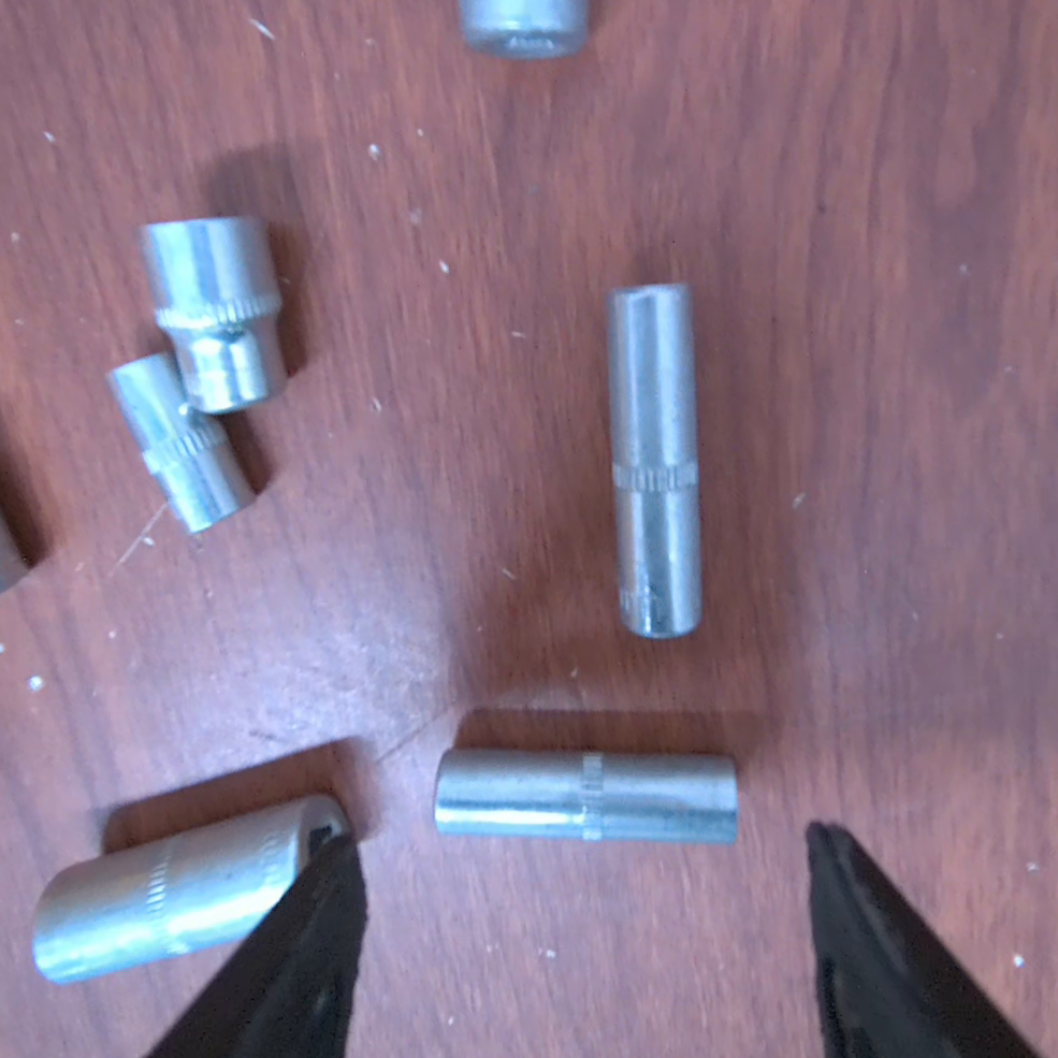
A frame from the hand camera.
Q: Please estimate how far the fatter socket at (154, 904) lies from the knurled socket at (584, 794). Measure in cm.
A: About 6.8cm.
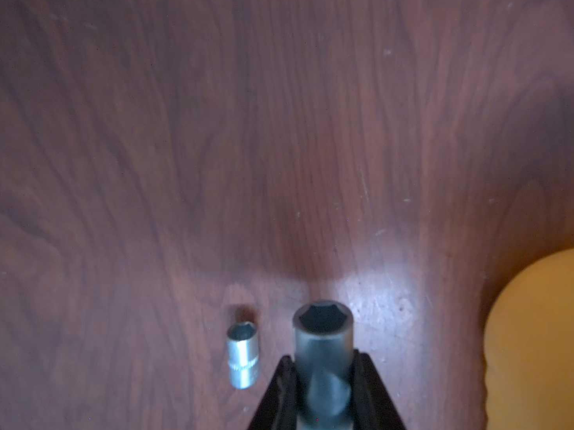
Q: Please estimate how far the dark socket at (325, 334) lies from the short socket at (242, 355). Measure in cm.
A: About 6.4cm.
